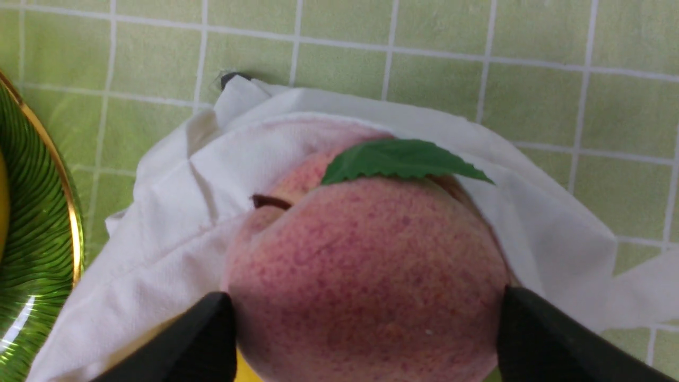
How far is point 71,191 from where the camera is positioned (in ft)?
0.75

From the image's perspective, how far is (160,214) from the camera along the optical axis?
0.512 ft

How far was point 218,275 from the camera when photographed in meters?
0.15

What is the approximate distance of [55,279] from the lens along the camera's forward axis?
0.26 metres

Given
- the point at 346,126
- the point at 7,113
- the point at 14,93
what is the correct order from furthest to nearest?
1. the point at 7,113
2. the point at 14,93
3. the point at 346,126

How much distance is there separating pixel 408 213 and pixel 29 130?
0.746 feet

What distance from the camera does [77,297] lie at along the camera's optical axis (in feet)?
0.52

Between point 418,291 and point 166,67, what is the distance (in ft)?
0.68

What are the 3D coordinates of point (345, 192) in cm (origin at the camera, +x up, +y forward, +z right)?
(0.2, 11.3, -0.1)

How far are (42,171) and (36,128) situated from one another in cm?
3.9

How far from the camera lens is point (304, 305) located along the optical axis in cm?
10.2

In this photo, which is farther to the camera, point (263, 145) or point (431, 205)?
point (263, 145)

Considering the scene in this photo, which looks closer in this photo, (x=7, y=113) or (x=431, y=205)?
(x=431, y=205)

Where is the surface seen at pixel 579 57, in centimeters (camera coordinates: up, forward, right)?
(7.1, 24.1, 11.4)

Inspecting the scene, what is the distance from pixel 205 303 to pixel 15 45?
23.7cm

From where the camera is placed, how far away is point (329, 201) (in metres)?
0.11

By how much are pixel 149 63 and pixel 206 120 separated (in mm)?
106

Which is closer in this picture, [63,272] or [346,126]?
[346,126]

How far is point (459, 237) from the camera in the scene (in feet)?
0.36

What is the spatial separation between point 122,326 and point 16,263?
0.512 feet

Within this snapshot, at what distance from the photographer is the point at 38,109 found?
0.26m

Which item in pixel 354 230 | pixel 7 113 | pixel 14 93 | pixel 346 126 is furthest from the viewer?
pixel 7 113

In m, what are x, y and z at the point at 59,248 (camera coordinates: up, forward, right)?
(-0.026, 0.255, -0.153)
